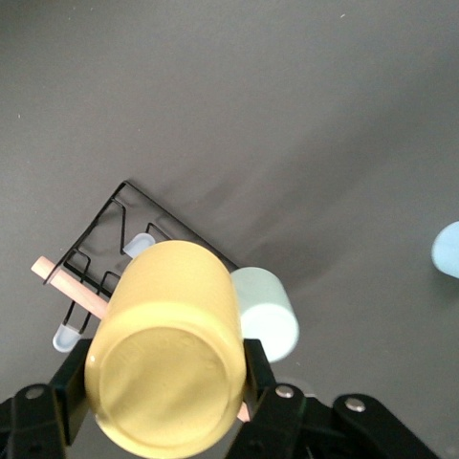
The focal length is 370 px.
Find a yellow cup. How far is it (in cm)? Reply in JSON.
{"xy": [165, 362], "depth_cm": 12.5}
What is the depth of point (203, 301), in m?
0.131
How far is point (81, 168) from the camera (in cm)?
43.3
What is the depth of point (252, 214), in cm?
45.7
